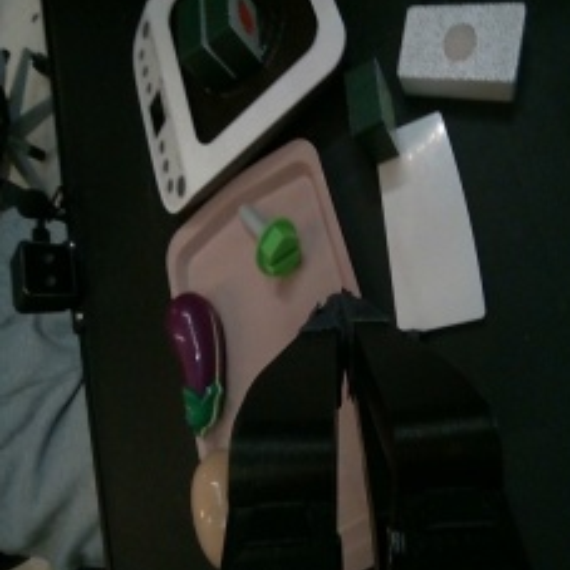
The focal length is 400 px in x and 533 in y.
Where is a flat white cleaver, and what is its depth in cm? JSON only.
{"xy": [430, 217], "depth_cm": 25.5}
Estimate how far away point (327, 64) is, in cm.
28.9
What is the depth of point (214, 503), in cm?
24.2
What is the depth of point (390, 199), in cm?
26.8
